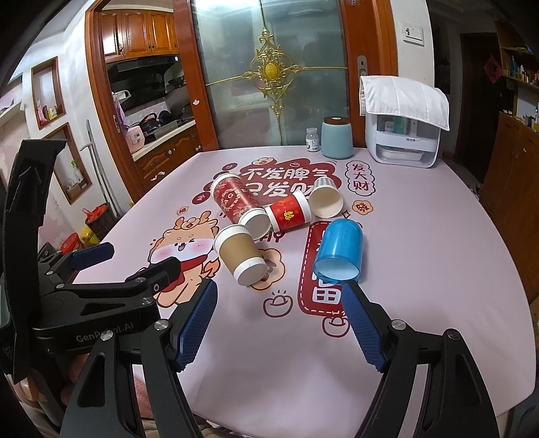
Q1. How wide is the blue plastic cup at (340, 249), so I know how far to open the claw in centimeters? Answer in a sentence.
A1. I'd put it at 6.8cm.

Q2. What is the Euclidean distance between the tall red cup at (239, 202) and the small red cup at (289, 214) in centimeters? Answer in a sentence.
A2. My estimate is 10.0cm.

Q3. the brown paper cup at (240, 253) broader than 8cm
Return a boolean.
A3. false

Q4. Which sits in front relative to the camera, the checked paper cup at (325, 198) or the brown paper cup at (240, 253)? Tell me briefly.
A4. The brown paper cup.

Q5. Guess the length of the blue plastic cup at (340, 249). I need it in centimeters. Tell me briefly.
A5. Probably 10.9cm.

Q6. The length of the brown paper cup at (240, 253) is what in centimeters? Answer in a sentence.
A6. I'd guess 10.3cm.

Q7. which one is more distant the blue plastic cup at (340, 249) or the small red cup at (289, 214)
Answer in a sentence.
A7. The small red cup, it's more distant.

